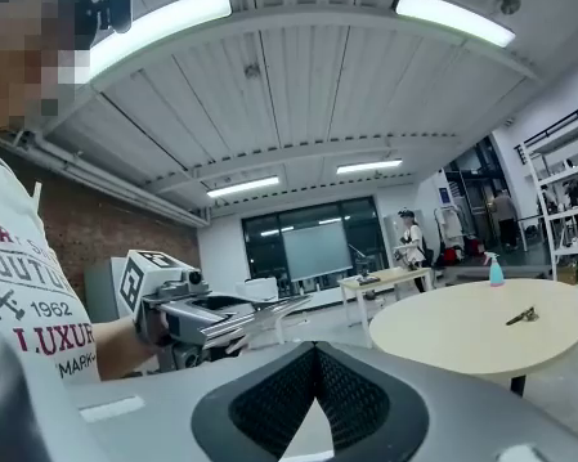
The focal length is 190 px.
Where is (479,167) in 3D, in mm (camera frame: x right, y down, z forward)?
(6237, -2212, 4521)

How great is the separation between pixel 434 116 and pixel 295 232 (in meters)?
3.65

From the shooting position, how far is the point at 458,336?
0.47m

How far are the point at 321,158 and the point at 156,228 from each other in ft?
10.36

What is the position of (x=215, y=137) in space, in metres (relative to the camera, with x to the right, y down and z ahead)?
(-0.949, -1.186, 2.317)

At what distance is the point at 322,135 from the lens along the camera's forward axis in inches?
103.19

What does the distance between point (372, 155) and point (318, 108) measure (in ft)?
5.47

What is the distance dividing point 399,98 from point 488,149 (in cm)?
624.6

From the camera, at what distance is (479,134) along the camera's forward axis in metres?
2.21

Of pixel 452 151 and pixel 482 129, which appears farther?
pixel 452 151

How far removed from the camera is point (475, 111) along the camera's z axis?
1.91m

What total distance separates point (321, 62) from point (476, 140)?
10.567 feet

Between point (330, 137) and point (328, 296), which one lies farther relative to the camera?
point (328, 296)

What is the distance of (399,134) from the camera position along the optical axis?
8.720ft

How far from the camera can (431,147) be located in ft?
8.84

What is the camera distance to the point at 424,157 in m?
3.44

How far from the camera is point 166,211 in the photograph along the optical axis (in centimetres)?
328.8

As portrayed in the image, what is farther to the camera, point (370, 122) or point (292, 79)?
point (370, 122)

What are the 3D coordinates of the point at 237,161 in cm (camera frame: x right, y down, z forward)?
(-77.9, -103.2, 282.3)

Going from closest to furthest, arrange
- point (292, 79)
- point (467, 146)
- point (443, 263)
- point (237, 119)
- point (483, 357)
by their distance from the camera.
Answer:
point (483, 357) < point (292, 79) < point (237, 119) < point (467, 146) < point (443, 263)

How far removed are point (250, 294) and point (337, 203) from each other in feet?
10.82

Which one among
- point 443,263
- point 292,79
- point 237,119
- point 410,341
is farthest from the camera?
point 443,263

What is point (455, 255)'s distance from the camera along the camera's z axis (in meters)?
3.61
